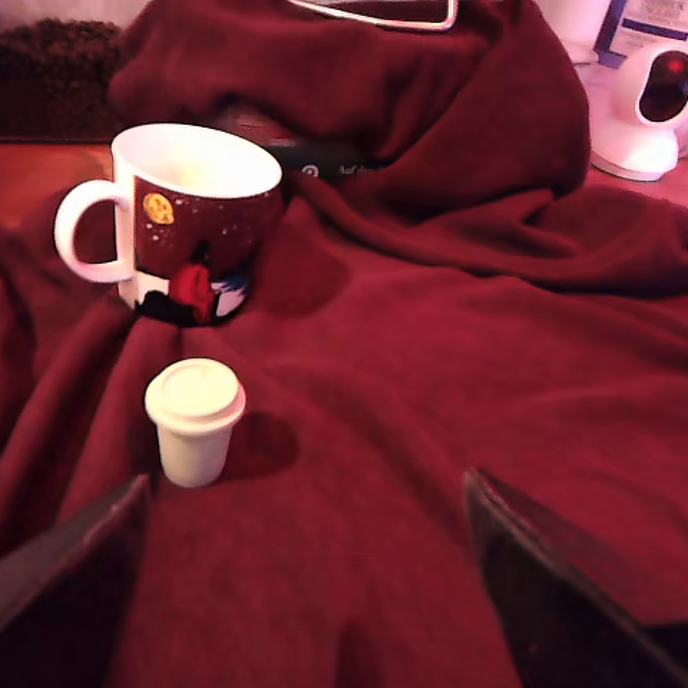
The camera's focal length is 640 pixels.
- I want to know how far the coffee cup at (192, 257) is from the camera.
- 30.9 cm
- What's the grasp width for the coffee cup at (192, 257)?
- 8.5 cm
